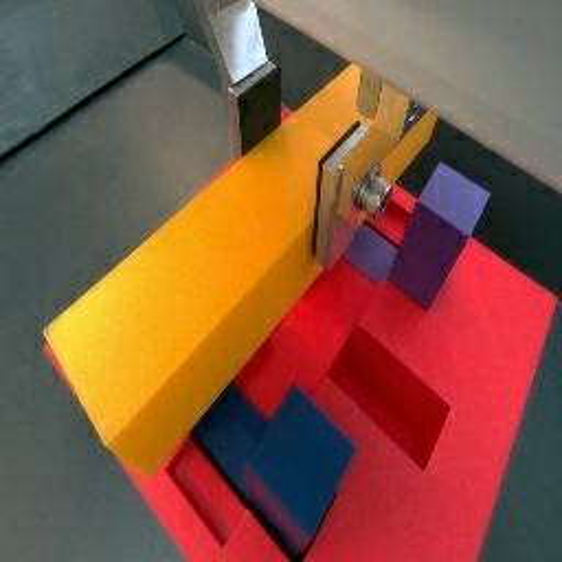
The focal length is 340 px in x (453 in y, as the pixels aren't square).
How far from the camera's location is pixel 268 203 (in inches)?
4.94

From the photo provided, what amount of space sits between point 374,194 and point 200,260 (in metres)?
0.057

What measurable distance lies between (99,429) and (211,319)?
3.7cm

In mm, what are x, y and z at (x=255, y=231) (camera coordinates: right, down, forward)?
(-7, -13, 119)

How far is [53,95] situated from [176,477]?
13.65 inches

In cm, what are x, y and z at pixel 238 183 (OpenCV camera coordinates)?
(-1.4, -2.8, 13.0)

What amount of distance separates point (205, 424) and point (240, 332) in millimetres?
91

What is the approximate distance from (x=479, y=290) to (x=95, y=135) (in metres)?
0.375

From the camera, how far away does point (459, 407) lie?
0.190 m

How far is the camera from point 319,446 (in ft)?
0.419

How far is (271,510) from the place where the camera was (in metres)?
0.142

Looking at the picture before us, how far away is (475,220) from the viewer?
0.176 metres

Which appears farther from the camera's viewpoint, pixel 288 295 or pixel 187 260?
pixel 288 295

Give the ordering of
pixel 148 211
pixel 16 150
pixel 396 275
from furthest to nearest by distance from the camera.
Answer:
1. pixel 16 150
2. pixel 148 211
3. pixel 396 275

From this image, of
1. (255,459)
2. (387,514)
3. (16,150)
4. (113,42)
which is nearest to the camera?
(255,459)

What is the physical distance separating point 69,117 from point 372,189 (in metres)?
0.391

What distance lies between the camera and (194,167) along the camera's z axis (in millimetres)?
345

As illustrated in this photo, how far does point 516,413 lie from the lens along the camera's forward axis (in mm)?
189

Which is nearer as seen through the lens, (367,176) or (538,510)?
(367,176)

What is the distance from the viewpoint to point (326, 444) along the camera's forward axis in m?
0.128

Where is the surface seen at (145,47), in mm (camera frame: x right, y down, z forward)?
(-158, -215, 417)

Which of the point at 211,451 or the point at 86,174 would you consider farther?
the point at 86,174

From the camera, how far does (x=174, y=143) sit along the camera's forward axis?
1.178ft
